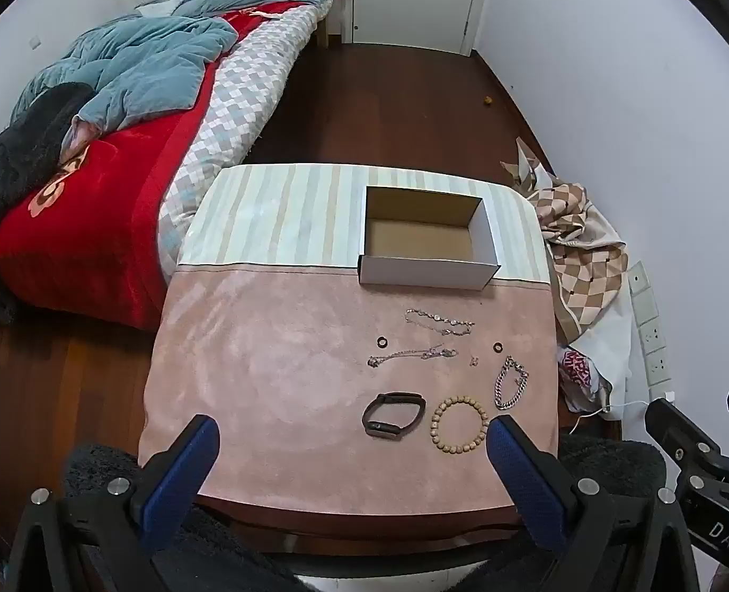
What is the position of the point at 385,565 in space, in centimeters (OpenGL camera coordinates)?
(3.1, -34.3, -31.1)

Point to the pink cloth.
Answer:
(269, 366)

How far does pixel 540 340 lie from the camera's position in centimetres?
42.7

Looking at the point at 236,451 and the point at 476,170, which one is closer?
the point at 236,451

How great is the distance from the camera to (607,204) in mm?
845

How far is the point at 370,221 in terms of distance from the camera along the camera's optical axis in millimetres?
496

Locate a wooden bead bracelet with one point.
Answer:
(459, 425)

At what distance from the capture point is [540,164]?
36.73 inches

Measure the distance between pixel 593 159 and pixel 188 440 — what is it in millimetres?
1320

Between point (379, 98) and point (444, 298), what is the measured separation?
4.677 ft

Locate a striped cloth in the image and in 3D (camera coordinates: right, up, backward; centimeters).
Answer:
[285, 212], at (-12.4, 13.5, -49.9)

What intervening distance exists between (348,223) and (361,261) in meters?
0.12

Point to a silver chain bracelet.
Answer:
(510, 384)

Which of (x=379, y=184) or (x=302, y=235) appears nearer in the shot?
(x=302, y=235)

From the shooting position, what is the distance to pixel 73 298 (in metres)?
0.56

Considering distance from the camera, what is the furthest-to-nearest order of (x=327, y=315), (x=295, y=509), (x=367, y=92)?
(x=367, y=92), (x=327, y=315), (x=295, y=509)

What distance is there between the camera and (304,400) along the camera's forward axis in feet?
1.23

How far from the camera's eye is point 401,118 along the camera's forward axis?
4.469 ft

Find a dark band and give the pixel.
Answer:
(394, 414)

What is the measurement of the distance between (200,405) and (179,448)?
33.2 centimetres

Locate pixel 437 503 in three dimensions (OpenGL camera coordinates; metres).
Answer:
(0.091, -0.246, -0.324)

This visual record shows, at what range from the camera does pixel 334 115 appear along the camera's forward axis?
1.34m
